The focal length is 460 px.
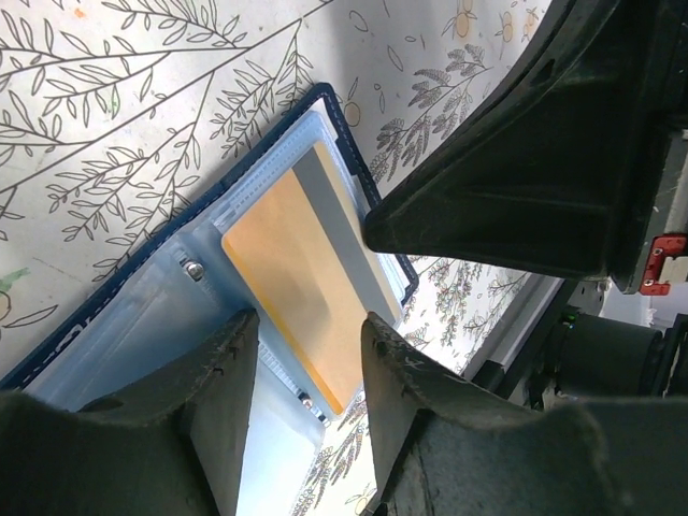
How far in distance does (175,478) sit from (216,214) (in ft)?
0.29

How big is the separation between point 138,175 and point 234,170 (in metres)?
0.03

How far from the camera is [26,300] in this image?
0.343ft

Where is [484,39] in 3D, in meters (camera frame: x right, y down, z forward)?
(0.071, -0.111, 0.239)

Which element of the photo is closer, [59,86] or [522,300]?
[59,86]

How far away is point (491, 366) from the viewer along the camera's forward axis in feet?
1.00

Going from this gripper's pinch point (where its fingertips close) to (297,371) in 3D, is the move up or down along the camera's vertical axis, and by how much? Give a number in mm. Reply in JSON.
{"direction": "down", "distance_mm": 21}

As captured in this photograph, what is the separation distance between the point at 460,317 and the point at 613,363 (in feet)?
0.43

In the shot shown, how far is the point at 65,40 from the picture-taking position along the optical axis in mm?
103

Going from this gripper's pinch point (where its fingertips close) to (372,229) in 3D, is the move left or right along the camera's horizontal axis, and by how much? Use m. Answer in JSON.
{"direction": "right", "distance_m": 0.022}

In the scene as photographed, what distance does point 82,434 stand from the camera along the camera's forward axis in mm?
41

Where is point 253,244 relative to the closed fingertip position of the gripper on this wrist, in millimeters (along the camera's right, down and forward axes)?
(-16, -25, -3)

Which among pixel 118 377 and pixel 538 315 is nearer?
pixel 118 377

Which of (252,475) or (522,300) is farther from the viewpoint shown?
(522,300)

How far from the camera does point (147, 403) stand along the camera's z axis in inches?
2.83

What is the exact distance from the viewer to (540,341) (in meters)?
0.34

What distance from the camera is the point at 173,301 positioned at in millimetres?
133

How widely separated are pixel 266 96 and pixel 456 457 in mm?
127

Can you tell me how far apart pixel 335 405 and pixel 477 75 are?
0.578 ft

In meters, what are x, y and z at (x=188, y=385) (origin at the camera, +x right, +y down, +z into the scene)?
(-0.029, 0.023, 0.083)

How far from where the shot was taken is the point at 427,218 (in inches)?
6.40

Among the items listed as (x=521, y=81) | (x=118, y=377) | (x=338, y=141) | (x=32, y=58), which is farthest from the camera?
(x=338, y=141)

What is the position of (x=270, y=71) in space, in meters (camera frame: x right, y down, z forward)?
(-0.024, -0.060, 0.147)

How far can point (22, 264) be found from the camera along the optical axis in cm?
10.3

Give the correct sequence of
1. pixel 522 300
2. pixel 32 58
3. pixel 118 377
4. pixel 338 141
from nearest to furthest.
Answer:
pixel 32 58 < pixel 118 377 < pixel 338 141 < pixel 522 300

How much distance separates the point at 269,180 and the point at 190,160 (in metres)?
0.03

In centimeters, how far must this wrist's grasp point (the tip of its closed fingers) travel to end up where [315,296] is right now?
2.0
